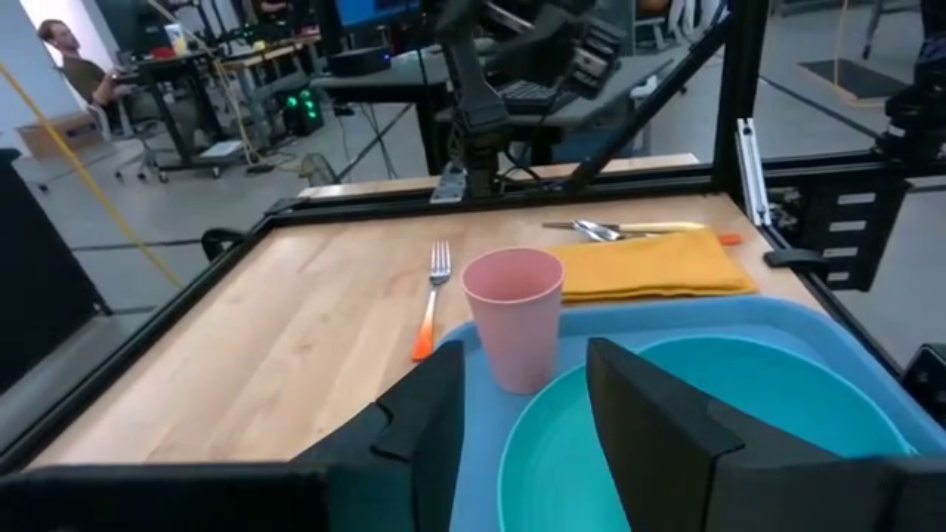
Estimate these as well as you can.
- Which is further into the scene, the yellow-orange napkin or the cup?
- The yellow-orange napkin.
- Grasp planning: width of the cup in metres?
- Approximately 0.068 m.
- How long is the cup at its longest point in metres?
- Approximately 0.125 m.
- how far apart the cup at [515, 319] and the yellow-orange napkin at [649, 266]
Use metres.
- Approximately 0.246 m.
